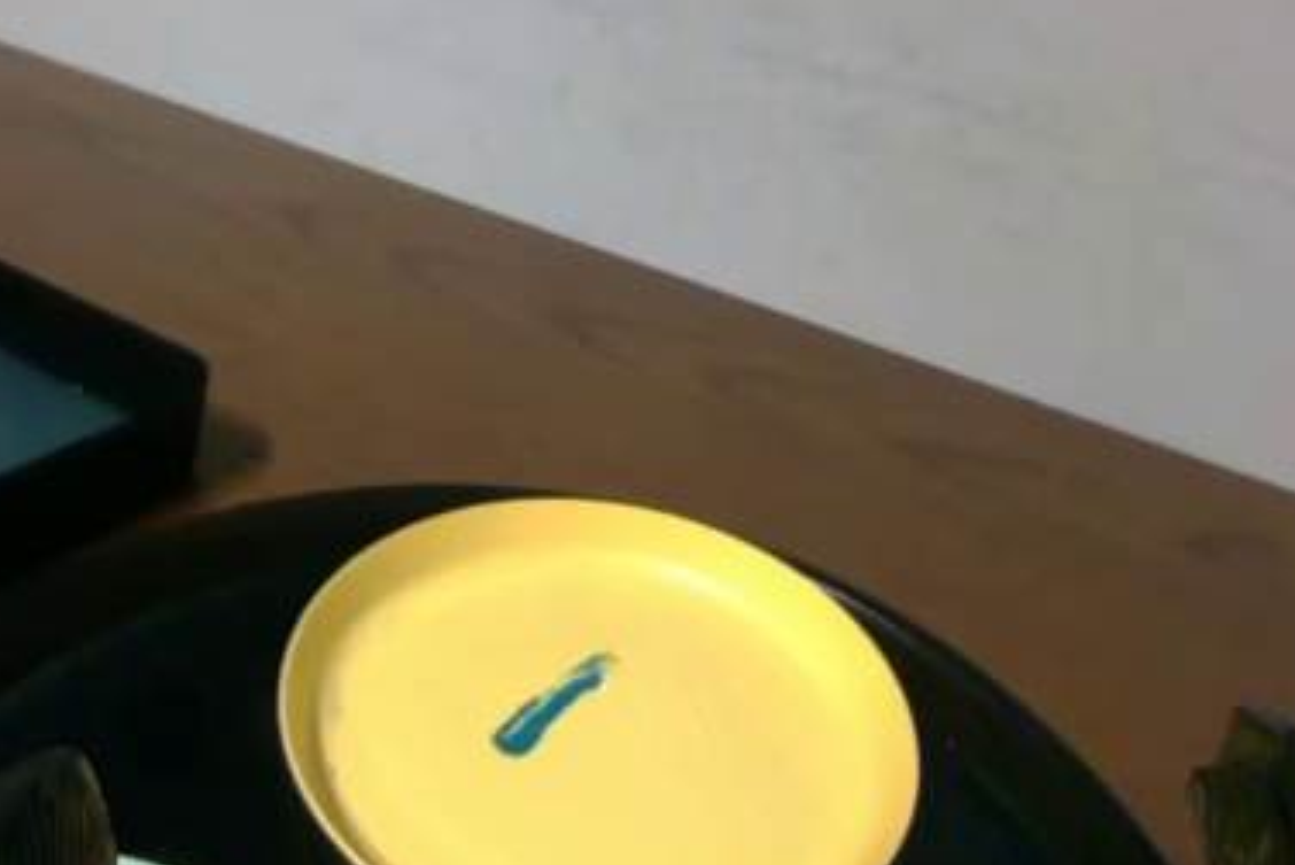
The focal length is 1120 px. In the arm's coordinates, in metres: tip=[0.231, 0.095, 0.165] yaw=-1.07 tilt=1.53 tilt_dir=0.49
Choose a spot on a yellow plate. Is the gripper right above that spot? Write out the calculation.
Yellow plate: pixel (604, 728)
Going straight down, the gripper lands: below the image
Error right in the image: about 0.018 m
Error up in the image: about 0.190 m
Image right, in the arm's axes = (cos(yaw), sin(yaw)) = (cos(-1.07), sin(-1.07)) = (0.480, -0.877)
Image up, in the arm's axes = (-sin(yaw), cos(yaw)) = (0.877, 0.480)
Move = error right * image right + error up * image up = 0.018 * (0.480, -0.877) + 0.190 * (0.877, 0.480) = (0.175, 0.075) m
Goal = tip + move = (0.231, 0.095) + (0.175, 0.075) = (0.406, 0.170) m
Length of the move = sqrt(0.175^2 + 0.075^2) = 0.190 m
Lined up (within 0.02 m)? 0.190 >= 0.02, so no
